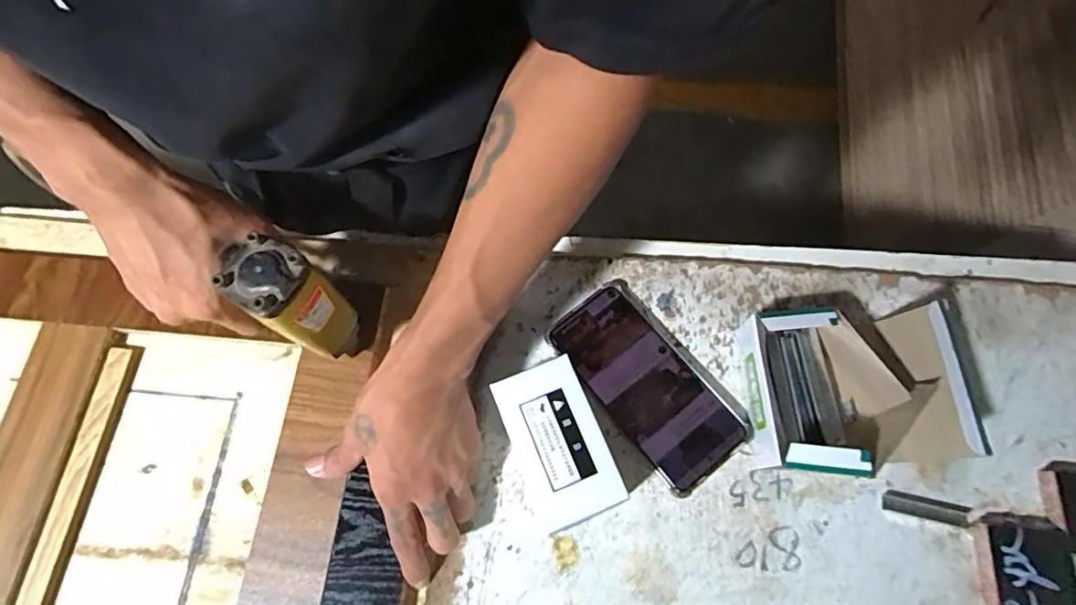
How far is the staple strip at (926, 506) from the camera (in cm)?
40.0
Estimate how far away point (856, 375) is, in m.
0.37
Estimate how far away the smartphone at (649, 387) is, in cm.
43.4
